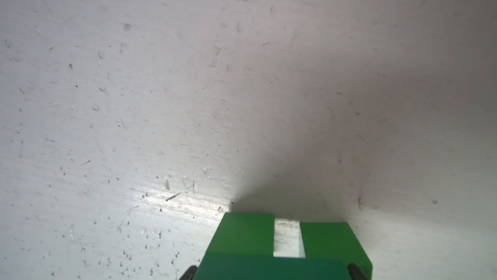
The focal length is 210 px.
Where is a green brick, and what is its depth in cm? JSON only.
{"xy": [331, 241], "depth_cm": 11.5}
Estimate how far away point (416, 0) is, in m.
0.110
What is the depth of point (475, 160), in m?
0.126
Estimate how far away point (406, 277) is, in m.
0.144
